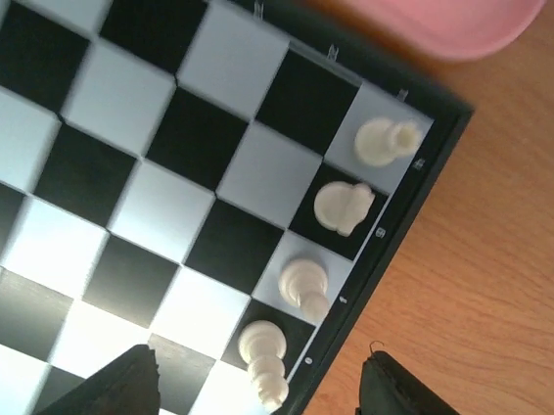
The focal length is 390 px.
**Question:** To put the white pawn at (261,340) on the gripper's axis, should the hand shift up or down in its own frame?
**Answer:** down

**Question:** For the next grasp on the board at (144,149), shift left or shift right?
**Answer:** left

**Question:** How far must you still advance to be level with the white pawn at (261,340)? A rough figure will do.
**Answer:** 0.05 m

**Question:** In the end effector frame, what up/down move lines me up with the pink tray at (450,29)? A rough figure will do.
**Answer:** 0.08 m up

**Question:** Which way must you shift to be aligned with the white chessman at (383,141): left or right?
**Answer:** right

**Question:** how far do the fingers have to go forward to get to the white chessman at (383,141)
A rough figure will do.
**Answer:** 0.06 m

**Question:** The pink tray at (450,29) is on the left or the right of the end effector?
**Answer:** right

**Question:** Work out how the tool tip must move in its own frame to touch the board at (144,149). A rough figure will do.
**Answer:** 0.05 m left, 0.04 m up and 0.07 m forward

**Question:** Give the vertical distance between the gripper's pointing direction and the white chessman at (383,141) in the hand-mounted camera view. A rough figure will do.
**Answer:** 0.04 m up

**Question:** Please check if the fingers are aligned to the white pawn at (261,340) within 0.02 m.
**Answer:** no

